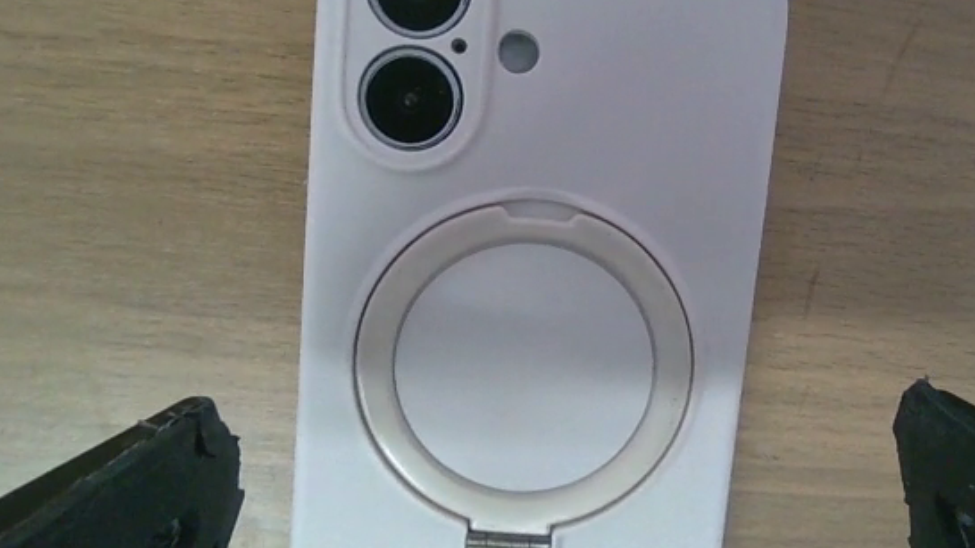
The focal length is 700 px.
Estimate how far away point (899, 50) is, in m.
0.125
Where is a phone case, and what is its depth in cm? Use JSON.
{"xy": [531, 284], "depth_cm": 11.5}
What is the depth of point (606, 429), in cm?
11.8
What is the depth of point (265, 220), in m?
0.123
